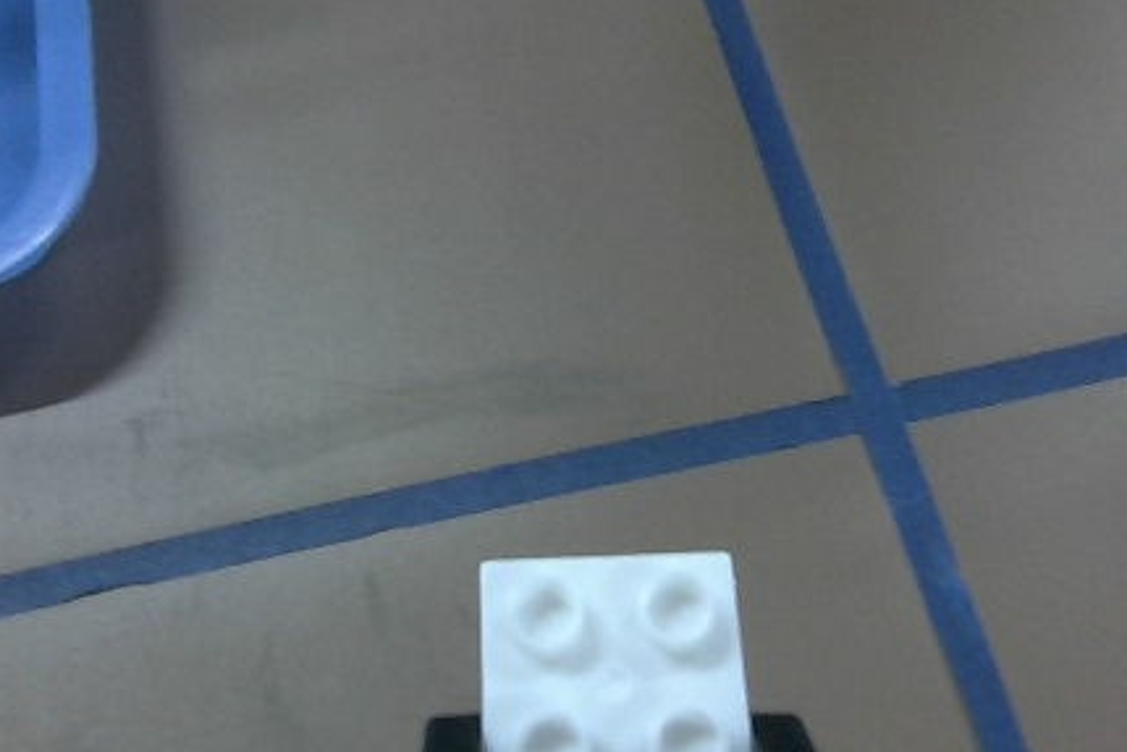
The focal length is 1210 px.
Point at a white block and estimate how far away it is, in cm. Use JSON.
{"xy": [614, 674], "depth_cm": 14.4}
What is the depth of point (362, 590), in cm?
26.6
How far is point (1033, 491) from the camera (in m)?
0.260
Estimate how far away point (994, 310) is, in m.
0.281
